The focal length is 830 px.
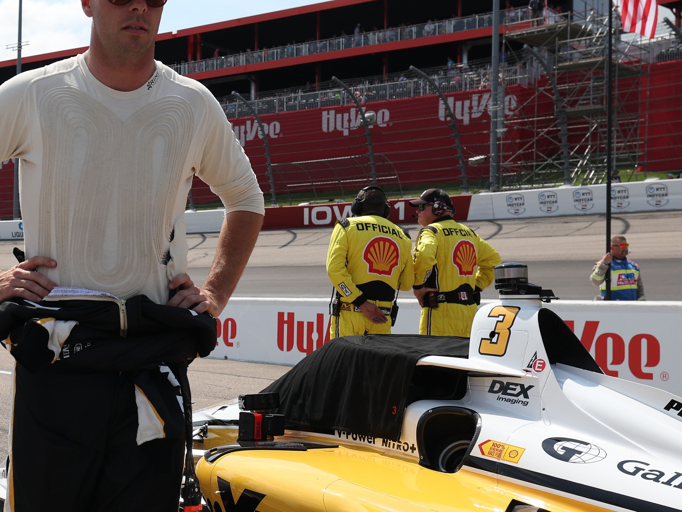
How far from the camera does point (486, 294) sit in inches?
668

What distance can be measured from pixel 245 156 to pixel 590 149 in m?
20.6

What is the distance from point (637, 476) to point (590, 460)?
6.5 inches

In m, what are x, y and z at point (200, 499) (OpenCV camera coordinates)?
(-0.39, 0.68, 2.28)

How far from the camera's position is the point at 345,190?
970 inches

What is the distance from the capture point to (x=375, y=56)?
38.0m

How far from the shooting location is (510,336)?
3.08 metres

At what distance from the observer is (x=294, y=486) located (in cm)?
283

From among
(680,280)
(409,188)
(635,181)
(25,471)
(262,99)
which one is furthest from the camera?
(262,99)

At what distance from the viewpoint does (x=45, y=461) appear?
1.84 meters

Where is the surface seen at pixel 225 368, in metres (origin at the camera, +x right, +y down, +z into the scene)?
(-1.51, 1.47, 10.79)

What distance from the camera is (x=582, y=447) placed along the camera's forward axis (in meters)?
2.63

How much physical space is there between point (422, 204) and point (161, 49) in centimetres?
4313

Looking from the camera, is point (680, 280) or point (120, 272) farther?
point (680, 280)

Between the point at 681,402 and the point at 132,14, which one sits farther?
the point at 681,402

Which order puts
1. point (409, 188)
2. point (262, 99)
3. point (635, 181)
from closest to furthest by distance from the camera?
1. point (635, 181)
2. point (409, 188)
3. point (262, 99)

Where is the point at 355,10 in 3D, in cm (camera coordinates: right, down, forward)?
(68, -1180, 4027)

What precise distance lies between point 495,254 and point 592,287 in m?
8.13

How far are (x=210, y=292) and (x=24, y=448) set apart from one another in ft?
1.86

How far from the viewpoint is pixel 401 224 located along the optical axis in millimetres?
20370

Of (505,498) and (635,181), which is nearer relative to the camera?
(505,498)

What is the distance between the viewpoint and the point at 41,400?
73.5 inches

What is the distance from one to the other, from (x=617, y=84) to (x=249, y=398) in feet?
72.8
